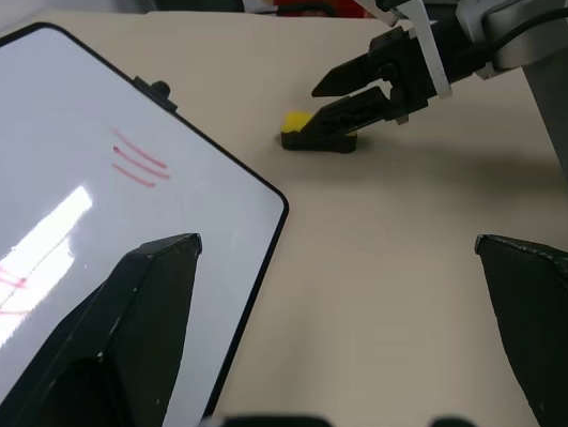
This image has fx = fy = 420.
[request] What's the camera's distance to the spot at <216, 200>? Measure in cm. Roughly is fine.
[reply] approximately 25 cm
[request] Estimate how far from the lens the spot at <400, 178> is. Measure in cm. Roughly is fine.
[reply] approximately 31 cm
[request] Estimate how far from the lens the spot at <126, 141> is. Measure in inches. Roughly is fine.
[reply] approximately 9 in
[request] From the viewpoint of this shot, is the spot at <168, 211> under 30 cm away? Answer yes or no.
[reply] yes
